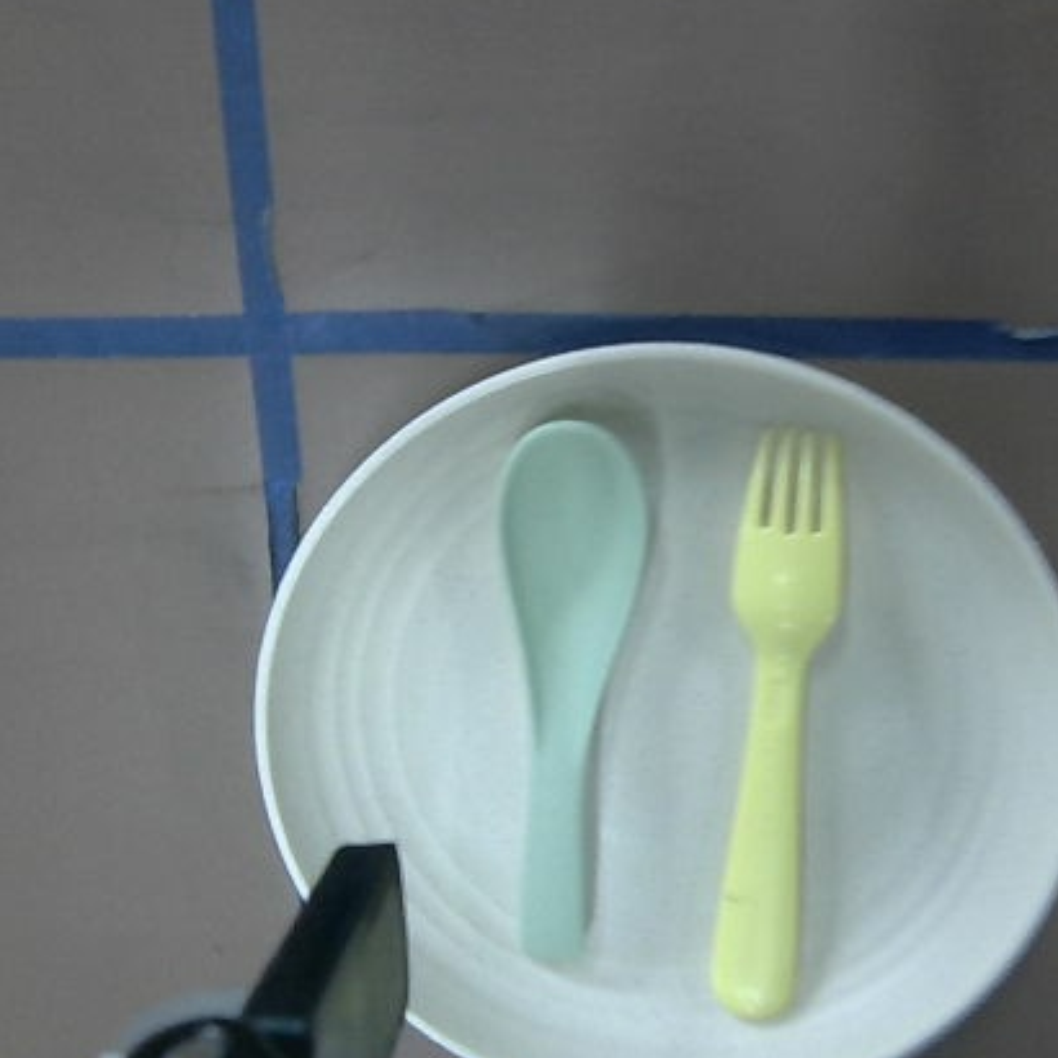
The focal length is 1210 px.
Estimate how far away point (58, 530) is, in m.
0.304
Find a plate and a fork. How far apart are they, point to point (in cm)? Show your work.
Plate: at (950, 700), depth ≈ 31.7 cm
Fork: at (790, 545), depth ≈ 28.3 cm
Offset in the image plane ≈ 6.0 cm
Depth offset = 31.7 - 28.3 = 3.4 cm
Straight-line distance = sqrt(offset in the image plane^2 + depth offset^2) = sqrt(6.0^2 + 3.4^2) = 6.9 cm
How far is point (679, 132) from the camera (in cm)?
27.5
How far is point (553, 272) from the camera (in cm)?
28.5
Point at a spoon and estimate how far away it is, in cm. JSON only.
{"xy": [571, 494], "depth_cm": 28.0}
